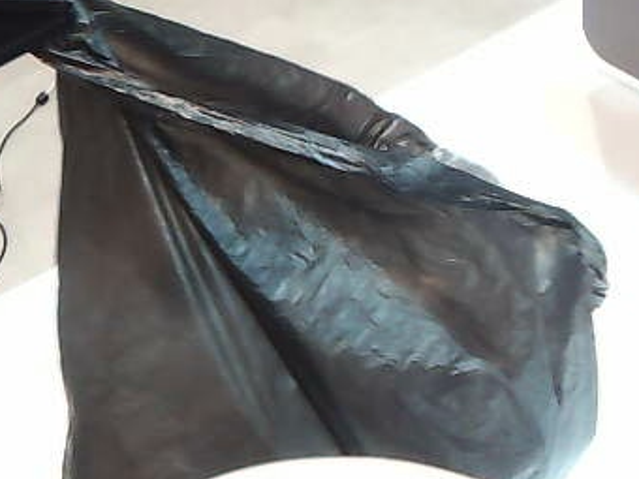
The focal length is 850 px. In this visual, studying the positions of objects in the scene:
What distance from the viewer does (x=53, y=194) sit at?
2038 mm

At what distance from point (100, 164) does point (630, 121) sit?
556 mm

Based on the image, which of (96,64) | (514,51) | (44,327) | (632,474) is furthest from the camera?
(514,51)

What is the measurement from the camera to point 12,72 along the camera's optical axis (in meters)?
2.476

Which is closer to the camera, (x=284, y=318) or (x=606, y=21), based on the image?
(x=284, y=318)

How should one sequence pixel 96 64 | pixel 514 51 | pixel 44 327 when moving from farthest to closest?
pixel 514 51
pixel 44 327
pixel 96 64

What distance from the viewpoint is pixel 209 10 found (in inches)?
98.97

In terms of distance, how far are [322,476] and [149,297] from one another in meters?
0.105

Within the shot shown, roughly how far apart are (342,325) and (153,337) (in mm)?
80

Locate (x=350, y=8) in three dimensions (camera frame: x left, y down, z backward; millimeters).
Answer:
(-88, -644, -2362)

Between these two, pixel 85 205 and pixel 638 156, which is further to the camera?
pixel 638 156

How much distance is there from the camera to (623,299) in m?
0.645

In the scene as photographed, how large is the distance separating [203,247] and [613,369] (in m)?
0.368

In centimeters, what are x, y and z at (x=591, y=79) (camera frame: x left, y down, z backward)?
(-24.8, -14.8, -81.0)

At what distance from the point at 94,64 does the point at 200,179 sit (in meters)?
0.061

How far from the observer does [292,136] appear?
12.84 inches

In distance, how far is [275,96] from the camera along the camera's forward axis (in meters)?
0.325

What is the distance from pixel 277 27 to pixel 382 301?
2.117m

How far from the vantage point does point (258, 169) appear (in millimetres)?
337

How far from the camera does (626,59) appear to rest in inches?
30.64

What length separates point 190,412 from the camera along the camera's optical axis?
362 millimetres

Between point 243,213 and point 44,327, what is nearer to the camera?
point 243,213

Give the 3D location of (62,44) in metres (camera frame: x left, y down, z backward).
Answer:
(0.097, -0.074, -0.311)
